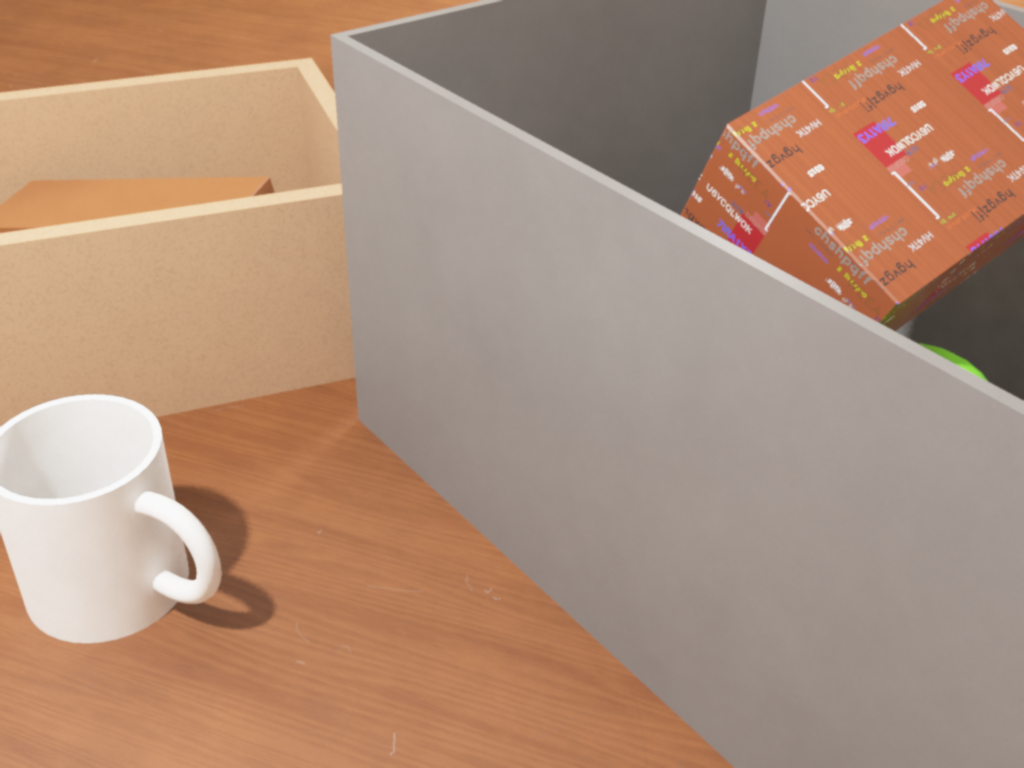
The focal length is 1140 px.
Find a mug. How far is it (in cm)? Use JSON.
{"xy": [105, 534], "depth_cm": 47.9}
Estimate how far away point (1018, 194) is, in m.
0.460
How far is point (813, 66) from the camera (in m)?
0.674
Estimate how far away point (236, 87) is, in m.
0.746
